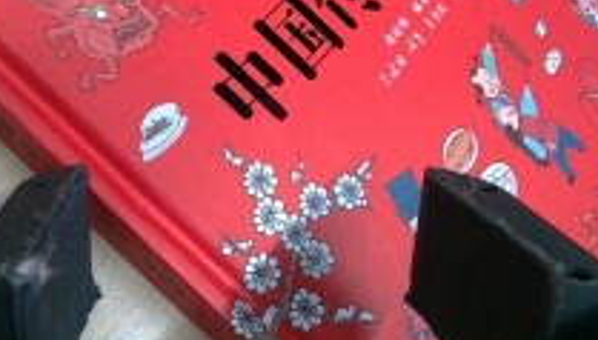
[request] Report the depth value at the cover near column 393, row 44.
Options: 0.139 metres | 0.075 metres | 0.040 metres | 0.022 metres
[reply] 0.139 metres
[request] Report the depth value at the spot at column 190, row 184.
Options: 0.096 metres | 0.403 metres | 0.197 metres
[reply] 0.096 metres
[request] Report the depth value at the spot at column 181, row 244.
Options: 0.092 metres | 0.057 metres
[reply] 0.092 metres
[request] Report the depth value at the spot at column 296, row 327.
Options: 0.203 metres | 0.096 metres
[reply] 0.096 metres
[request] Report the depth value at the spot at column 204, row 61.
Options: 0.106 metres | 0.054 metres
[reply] 0.106 metres
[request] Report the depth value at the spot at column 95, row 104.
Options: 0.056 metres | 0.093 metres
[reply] 0.093 metres
